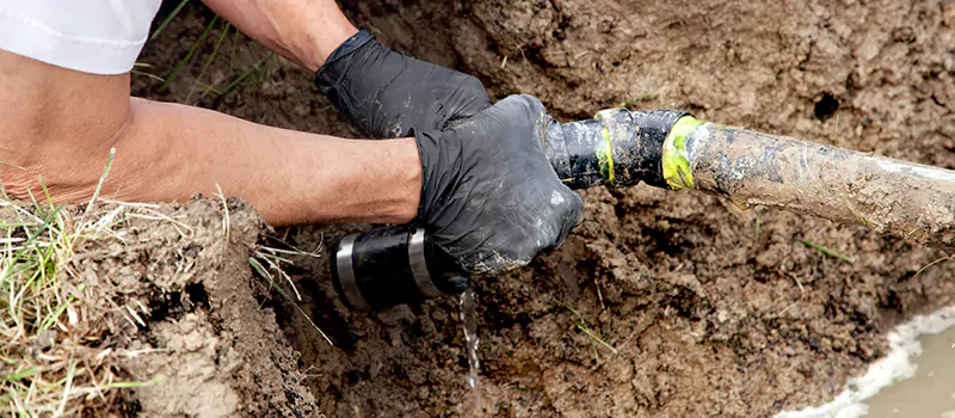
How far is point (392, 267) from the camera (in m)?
1.948
